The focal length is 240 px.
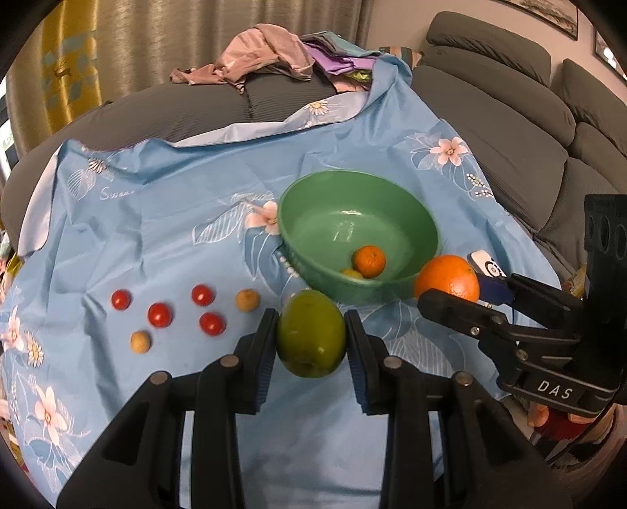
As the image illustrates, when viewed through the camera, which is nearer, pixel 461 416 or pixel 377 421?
pixel 461 416

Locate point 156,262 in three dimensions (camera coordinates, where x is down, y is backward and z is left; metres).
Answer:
(0.009, -0.275, 0.215)

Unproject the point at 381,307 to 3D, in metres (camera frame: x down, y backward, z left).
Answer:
(0.064, -0.284, -0.083)

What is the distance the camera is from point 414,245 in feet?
1.068

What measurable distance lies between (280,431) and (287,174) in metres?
0.430

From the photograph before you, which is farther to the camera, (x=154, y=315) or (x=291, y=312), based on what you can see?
(x=154, y=315)

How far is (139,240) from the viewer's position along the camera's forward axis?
29.7cm

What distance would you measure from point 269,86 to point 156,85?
0.320 m

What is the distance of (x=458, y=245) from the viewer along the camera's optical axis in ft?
1.272

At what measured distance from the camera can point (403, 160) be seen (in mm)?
582

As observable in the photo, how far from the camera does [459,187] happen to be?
1.724 ft

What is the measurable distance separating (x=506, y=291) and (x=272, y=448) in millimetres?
232

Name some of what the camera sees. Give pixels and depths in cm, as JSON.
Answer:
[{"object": "blue flowered cloth", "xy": [176, 219], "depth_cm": 34.8}, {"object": "green bowl", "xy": [313, 195], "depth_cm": 34.4}, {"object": "green apple", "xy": [311, 333], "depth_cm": 9.5}, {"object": "small tangerine", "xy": [368, 260], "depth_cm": 29.3}]

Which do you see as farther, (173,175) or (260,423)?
(173,175)

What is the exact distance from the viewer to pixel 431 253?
0.886 feet

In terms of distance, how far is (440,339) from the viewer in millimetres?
255

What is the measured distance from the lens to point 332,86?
0.599 m

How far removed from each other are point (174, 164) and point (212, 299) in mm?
374
